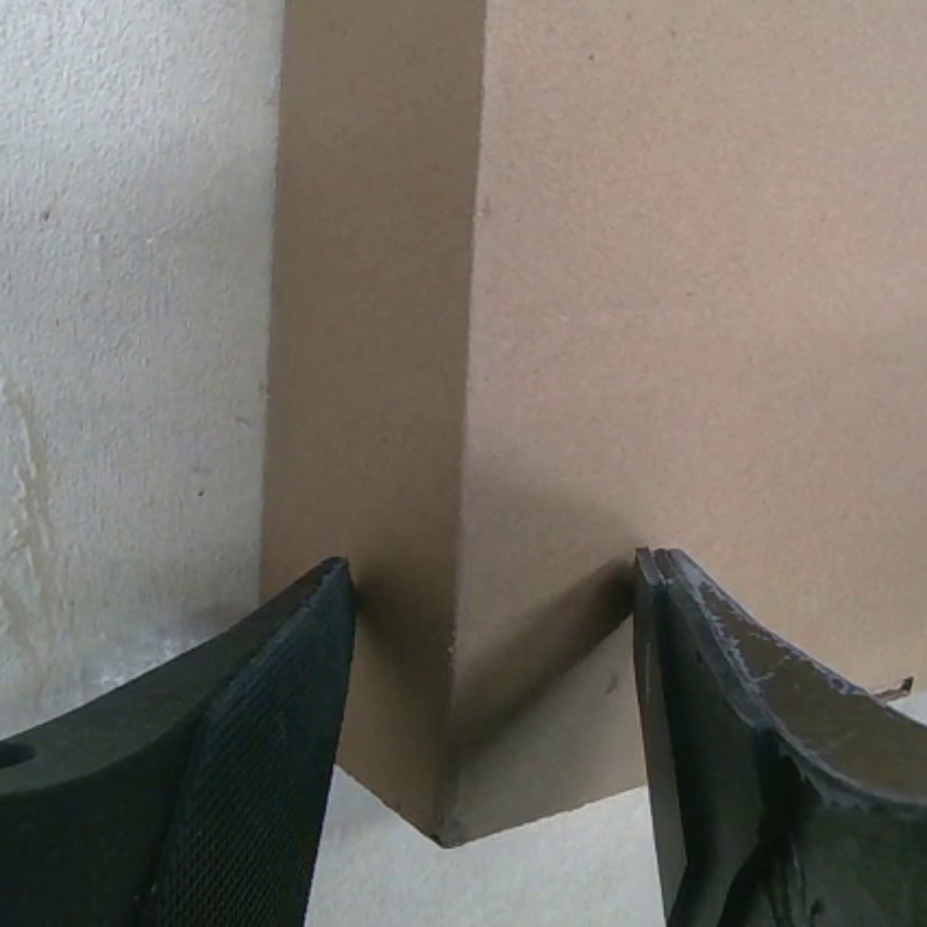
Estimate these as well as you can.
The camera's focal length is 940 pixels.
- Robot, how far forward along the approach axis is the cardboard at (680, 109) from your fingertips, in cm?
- 5.1 centimetres.
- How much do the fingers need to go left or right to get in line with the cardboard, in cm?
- Right: 2.7 centimetres.
